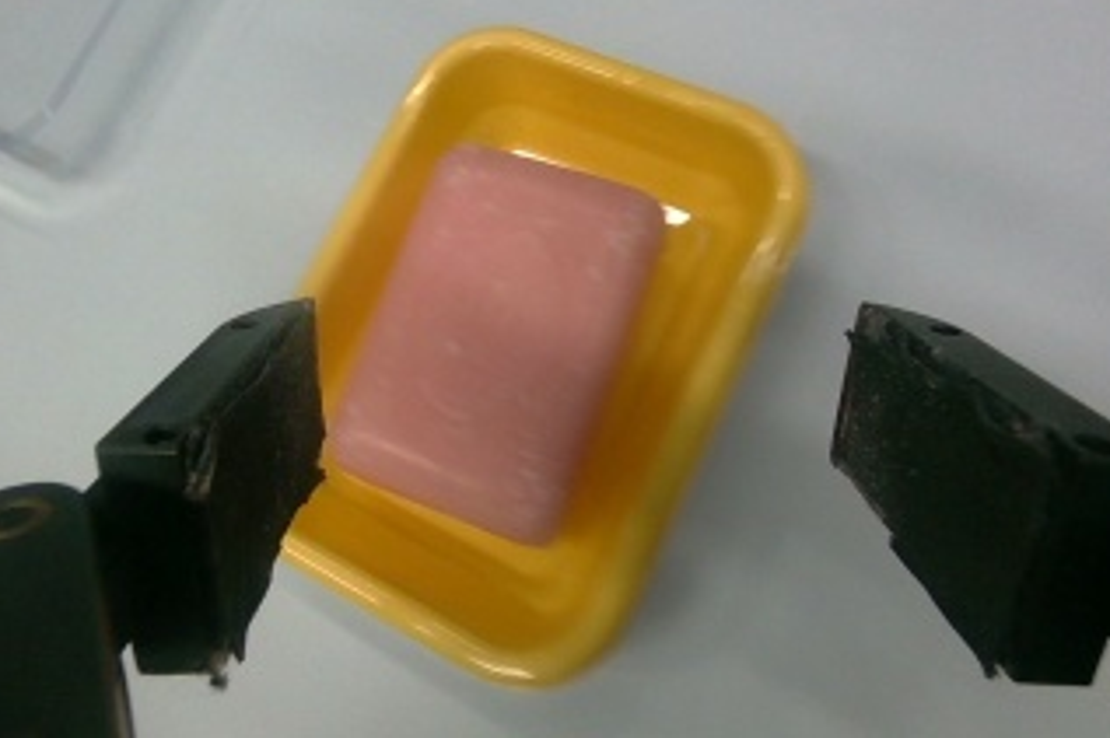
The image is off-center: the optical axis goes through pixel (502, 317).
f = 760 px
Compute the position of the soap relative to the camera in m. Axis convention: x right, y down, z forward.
(-0.001, 0.003, 0.153)

